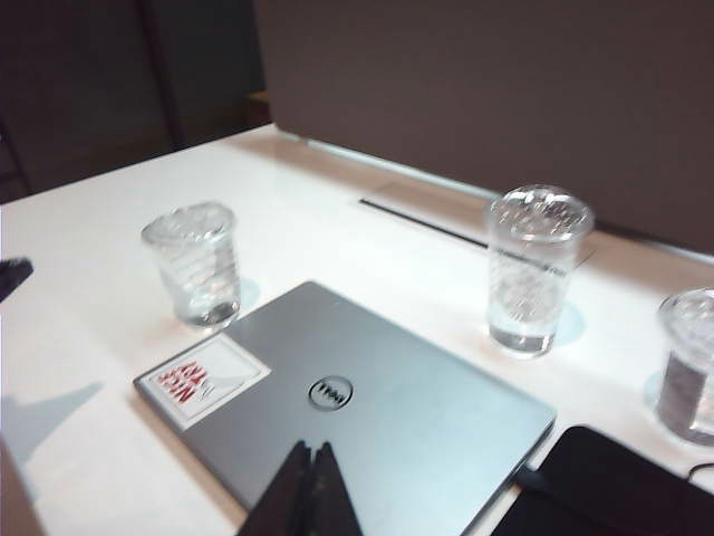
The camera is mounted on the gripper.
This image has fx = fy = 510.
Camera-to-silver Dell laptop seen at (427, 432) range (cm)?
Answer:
Around 41.5 centimetres
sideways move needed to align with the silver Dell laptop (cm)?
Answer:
Right by 5.7 centimetres
